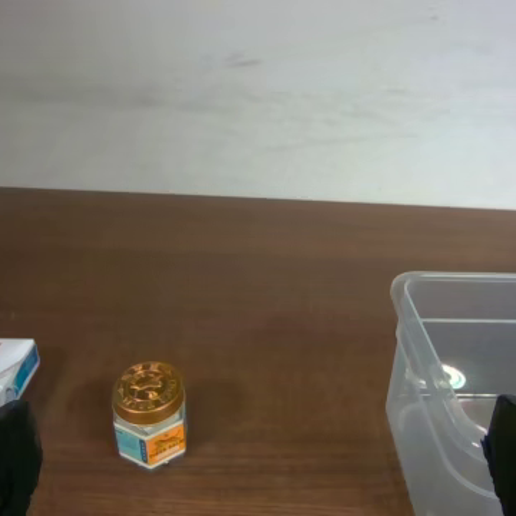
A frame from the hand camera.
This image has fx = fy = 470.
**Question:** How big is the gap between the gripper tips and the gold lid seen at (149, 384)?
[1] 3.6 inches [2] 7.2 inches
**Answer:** 2

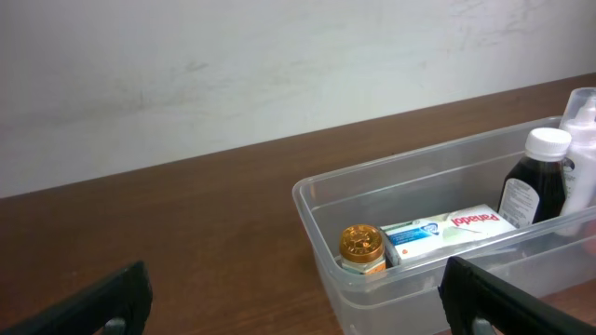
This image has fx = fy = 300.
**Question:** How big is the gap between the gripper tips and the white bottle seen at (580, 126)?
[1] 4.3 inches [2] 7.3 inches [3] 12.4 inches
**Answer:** 3

